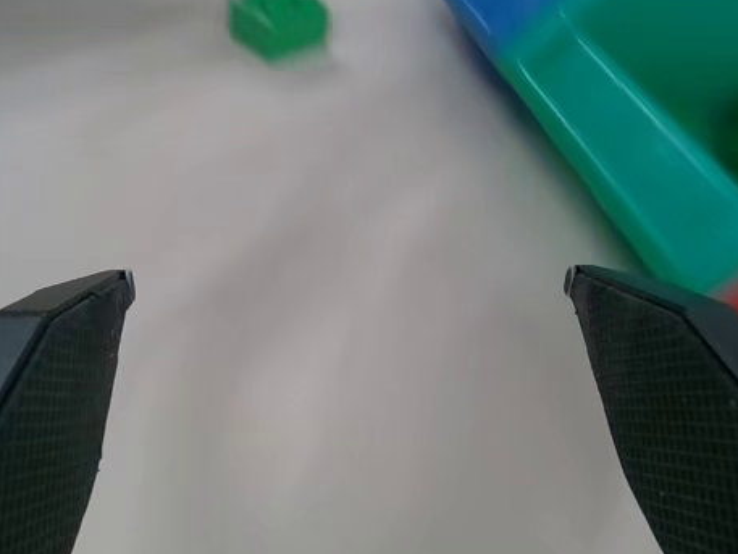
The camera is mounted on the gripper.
the surface at (638,354) z distance from camera = 8 centimetres
the surface at (314,425) z distance from camera = 15 centimetres
the surface at (317,390) z distance from camera = 16 centimetres
the surface at (679,449) z distance from camera = 8 centimetres
